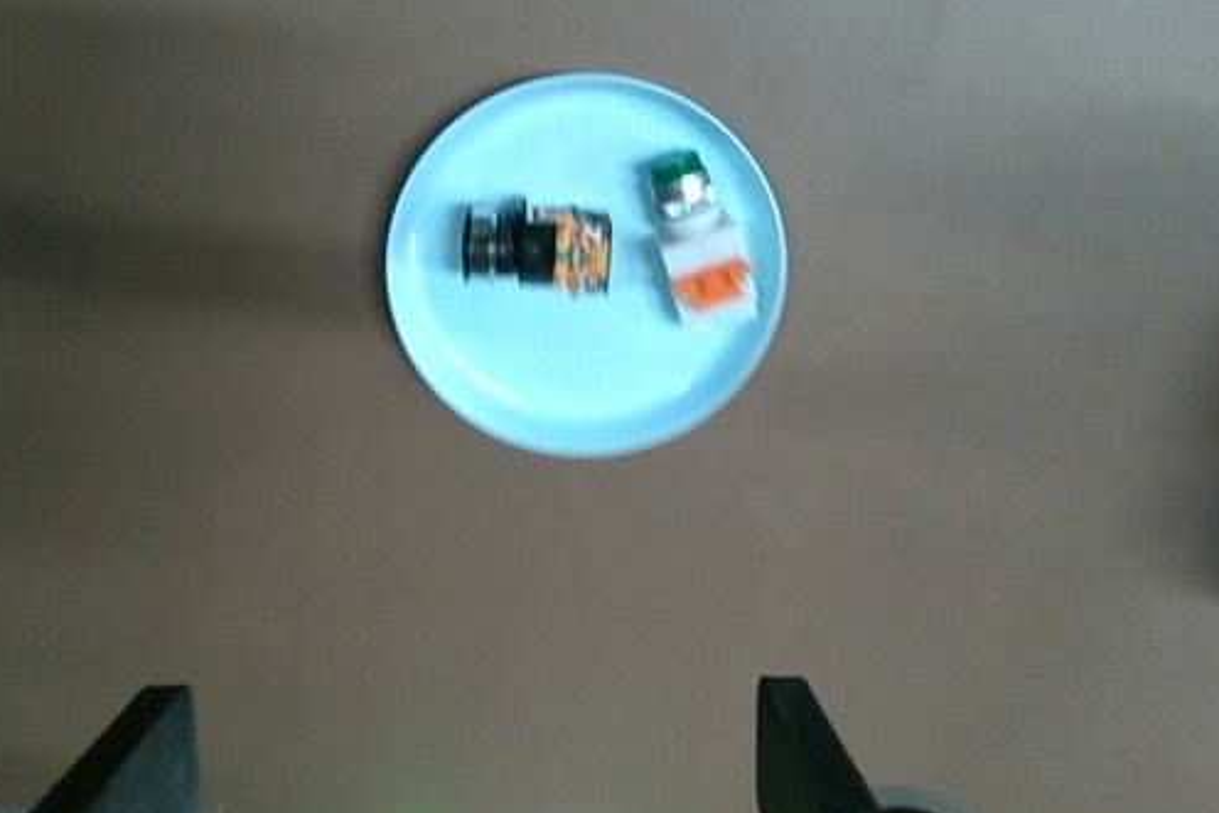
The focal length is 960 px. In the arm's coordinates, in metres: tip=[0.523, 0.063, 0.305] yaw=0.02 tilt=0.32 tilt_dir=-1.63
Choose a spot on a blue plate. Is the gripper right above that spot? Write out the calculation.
Blue plate: pixel (559, 374)
Where the gripper would land: (532, 234)
Offset right in the image ≈ 0.011 m
Offset up in the image ≈ -0.079 m
Image right, in the arm's axes = (cos(yaw), sin(yaw)) = (cos(0.02), sin(0.02)) = (1.000, 0.020)
Image up, in the arm's axes = (-sin(yaw), cos(yaw)) = (-0.020, 1.000)
Move = offset right * image right + offset up * image up = 0.011 * (1.000, 0.020) + (-0.079) * (-0.020, 1.000) = (0.013, -0.079) m
Target = tip + move = (0.523, 0.063) + (0.013, -0.079) = (0.536, -0.016) m
Length of the move = sqrt(0.013^2 + (-0.079)^2) = 0.080 m
Lined up (within 0.02 m)? 0.080 >= 0.02, so no
